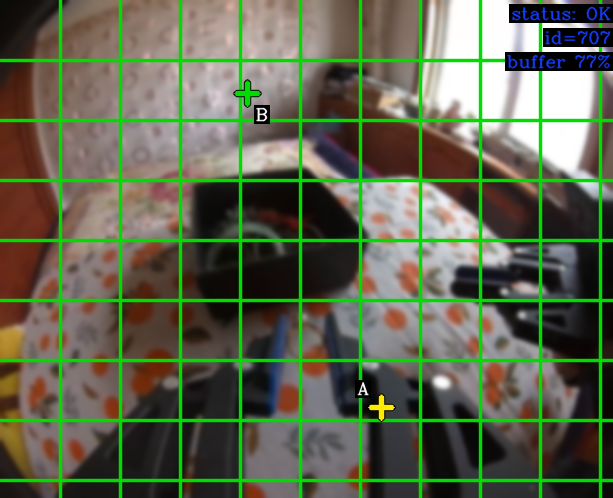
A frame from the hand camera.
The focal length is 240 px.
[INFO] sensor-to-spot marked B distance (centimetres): 150.7
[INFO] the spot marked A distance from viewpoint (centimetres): 5.7
